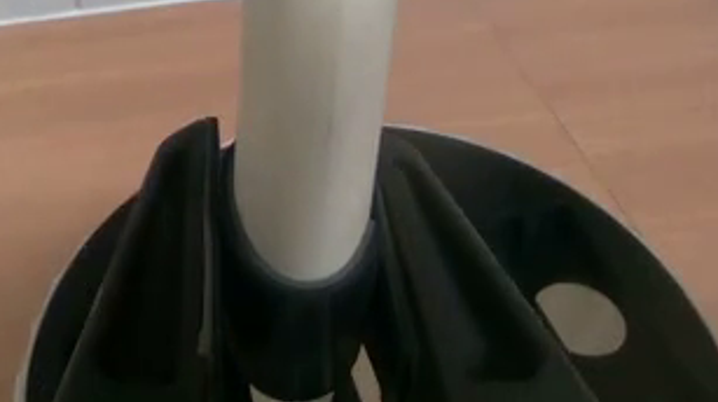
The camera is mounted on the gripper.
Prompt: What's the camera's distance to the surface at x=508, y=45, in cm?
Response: 59.1 cm

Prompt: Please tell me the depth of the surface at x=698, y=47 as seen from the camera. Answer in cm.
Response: 60.8 cm

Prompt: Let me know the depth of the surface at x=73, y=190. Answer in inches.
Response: 17.2 in

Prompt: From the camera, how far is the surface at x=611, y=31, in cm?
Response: 61.5 cm

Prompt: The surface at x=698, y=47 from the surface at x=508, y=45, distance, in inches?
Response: 5.5 in

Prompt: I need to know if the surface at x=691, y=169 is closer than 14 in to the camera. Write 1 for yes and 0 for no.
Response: 0

